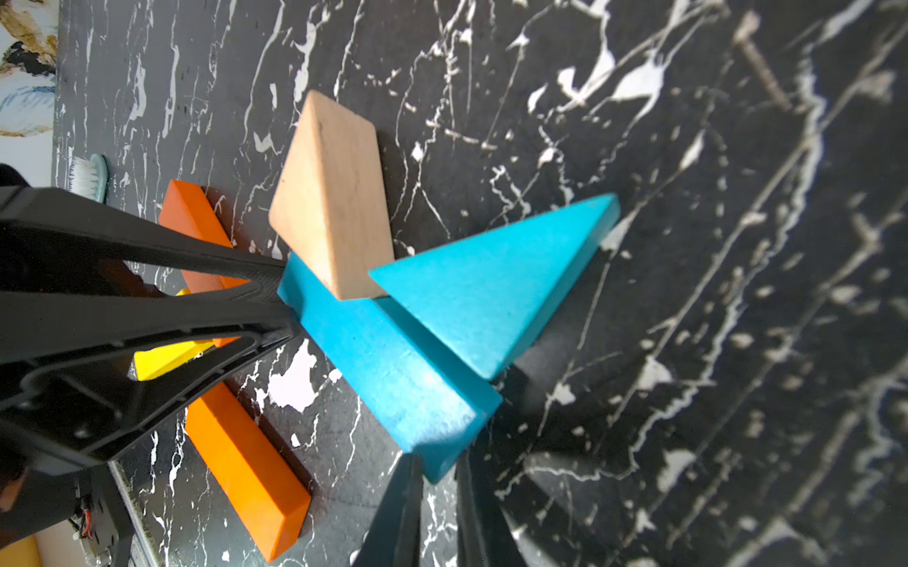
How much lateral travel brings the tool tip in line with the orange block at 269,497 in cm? left 7.4
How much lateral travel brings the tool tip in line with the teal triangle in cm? right 0.8
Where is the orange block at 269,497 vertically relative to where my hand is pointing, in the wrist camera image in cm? down 4.8
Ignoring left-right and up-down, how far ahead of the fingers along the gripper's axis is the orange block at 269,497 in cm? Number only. 2.1
